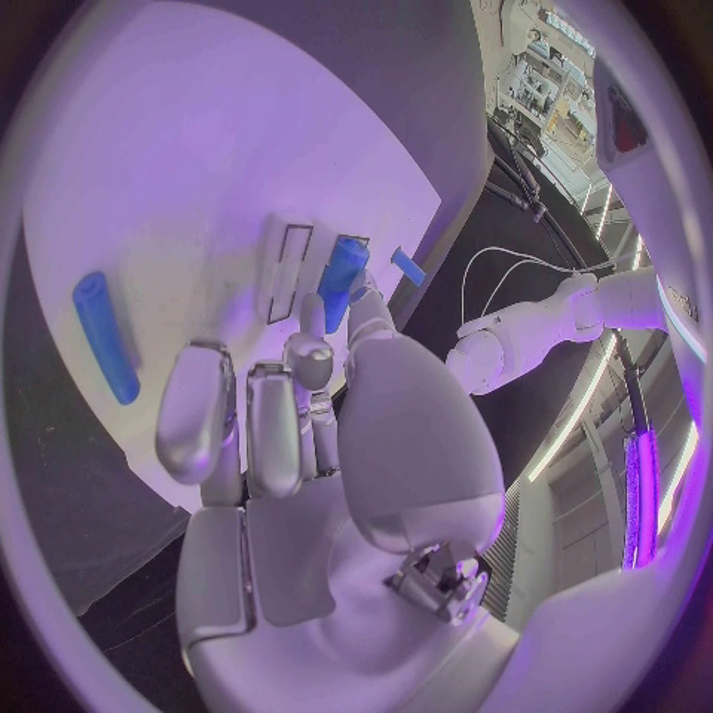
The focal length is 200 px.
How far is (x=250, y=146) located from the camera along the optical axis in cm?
6.2

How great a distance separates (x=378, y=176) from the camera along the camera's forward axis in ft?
0.437

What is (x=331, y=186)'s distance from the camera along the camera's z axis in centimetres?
11.0

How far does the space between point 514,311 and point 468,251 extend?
1.324ft

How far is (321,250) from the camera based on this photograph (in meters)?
0.125

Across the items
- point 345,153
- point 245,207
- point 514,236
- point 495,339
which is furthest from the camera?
point 514,236

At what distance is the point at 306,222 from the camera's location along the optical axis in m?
0.103

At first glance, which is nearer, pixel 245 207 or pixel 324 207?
pixel 245 207

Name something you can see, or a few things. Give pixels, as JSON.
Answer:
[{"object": "long blue rod", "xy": [107, 337]}]

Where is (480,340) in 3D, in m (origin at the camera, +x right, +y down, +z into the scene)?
(0.215, -0.019, 0.286)

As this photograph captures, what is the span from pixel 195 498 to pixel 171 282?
274 millimetres

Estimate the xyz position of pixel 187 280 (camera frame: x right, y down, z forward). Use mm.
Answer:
(-76, -29, 75)

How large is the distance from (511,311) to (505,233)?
0.409 m

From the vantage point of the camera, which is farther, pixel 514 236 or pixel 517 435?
pixel 517 435

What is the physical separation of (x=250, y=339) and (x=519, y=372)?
39.6 centimetres

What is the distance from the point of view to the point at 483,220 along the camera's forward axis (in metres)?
0.529

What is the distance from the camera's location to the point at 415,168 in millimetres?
163

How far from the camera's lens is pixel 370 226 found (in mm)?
169
